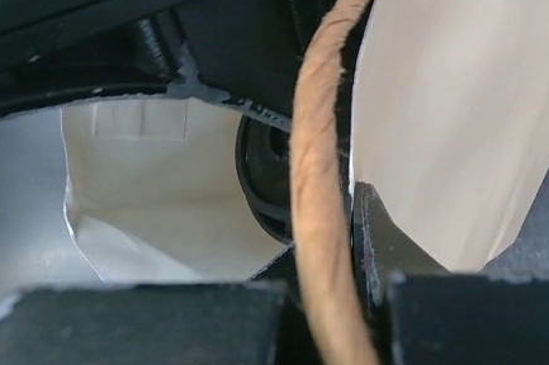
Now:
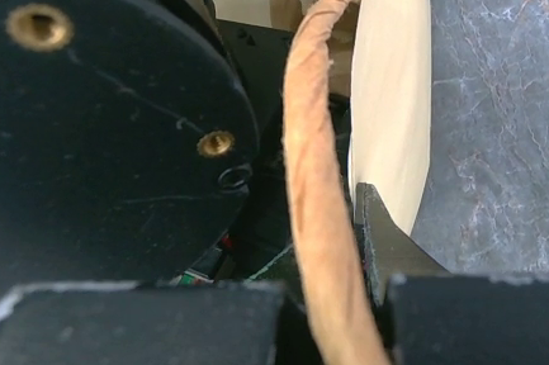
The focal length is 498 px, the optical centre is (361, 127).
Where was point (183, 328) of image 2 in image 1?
on the gripper
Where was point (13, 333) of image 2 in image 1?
on the gripper
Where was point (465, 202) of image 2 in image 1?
out of view
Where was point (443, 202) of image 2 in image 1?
out of view
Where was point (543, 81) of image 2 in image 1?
out of view
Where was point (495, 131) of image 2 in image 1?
out of view
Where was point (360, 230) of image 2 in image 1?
on the gripper
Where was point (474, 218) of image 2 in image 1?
out of view
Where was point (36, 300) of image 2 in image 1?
on the gripper
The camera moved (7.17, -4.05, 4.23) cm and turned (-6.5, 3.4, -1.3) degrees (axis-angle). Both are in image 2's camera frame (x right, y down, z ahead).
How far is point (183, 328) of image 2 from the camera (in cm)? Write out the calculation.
In image 1: it moves with the camera, so can't triangulate
Depth ≈ 3.3 cm
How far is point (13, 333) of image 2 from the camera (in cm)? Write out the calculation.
In image 1: it moves with the camera, so can't triangulate
Depth ≈ 3.3 cm
